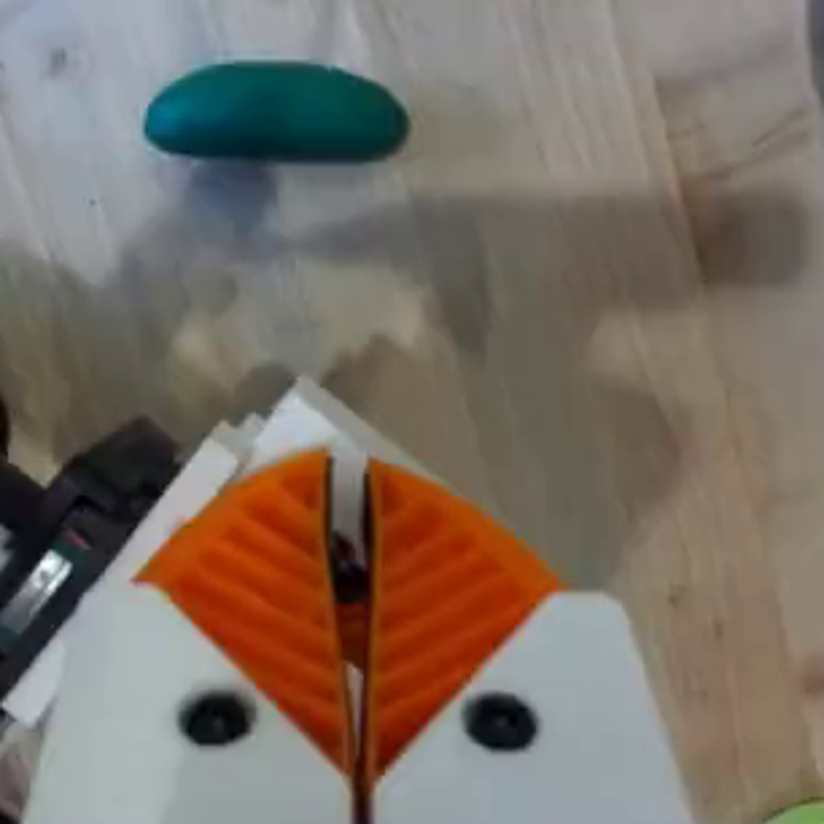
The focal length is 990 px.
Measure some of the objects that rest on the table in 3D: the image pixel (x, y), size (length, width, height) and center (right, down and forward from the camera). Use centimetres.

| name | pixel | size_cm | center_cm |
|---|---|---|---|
| green oblong object | [251, 111] | [8.9, 3.1, 2.9] | [-4.7, -10.4, 35.1] |

